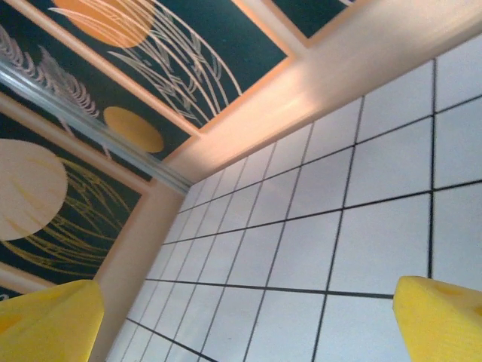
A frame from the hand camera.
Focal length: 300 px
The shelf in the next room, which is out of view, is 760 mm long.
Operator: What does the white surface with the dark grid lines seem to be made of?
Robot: It seems to be made of ceramic tiles.
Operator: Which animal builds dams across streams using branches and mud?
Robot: A beaver
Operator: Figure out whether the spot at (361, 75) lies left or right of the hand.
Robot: Right.
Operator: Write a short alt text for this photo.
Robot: A tilted view of a white tiled surface beside dark green panels decorated with pale circles and leafy stems, with yellow gripper fingers at the bottom corners.
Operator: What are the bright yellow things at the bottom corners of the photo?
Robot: Probably the gripper's fingers
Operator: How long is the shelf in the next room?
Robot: 760 mm
